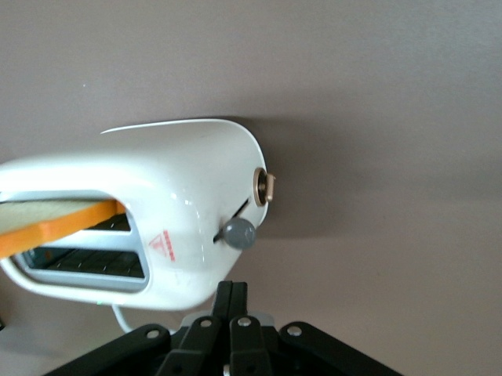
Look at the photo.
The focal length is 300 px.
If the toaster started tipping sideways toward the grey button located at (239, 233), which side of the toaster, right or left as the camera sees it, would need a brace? Right.
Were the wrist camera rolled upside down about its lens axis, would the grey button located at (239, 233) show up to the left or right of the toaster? Left.
